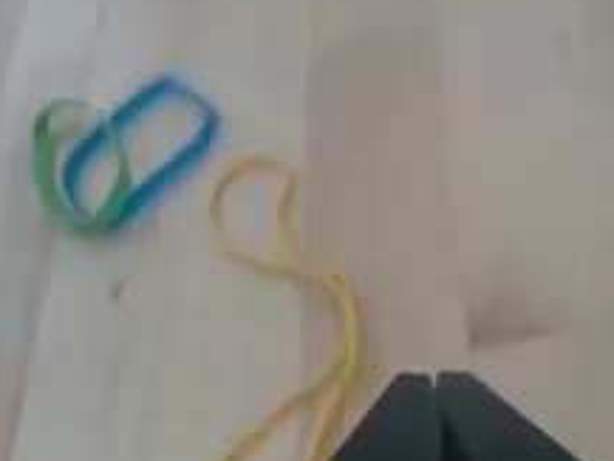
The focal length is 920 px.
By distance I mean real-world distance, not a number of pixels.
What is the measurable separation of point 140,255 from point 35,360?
46 millimetres

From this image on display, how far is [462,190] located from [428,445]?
6.97 inches

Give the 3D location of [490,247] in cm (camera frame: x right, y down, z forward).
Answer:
(4.9, 0.5, 24.1)

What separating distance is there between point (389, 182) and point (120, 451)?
108 millimetres

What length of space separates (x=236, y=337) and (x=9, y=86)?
189 mm

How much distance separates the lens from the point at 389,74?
297mm

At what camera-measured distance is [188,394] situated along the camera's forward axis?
0.25 metres

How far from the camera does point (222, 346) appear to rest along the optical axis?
0.26m

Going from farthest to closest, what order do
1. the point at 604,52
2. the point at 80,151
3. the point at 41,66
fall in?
1. the point at 41,66
2. the point at 80,151
3. the point at 604,52

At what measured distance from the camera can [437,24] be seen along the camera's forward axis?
30.1 centimetres

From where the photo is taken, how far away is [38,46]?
39.8 centimetres

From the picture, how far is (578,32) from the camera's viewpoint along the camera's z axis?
10.77 inches

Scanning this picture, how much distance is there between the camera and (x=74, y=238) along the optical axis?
1.025 ft

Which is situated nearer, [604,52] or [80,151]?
[604,52]

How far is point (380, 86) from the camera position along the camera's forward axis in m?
0.29

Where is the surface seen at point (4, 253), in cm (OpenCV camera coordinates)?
(-10.6, 0.8, 32.4)

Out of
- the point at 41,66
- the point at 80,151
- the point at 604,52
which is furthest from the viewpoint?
the point at 41,66

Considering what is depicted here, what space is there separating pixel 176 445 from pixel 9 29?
0.25 metres

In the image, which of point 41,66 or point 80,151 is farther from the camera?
point 41,66

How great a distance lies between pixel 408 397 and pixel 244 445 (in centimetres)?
14.5

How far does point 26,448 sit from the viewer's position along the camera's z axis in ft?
0.87

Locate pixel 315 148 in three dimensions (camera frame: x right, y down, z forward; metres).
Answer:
(0.003, -0.025, 0.291)
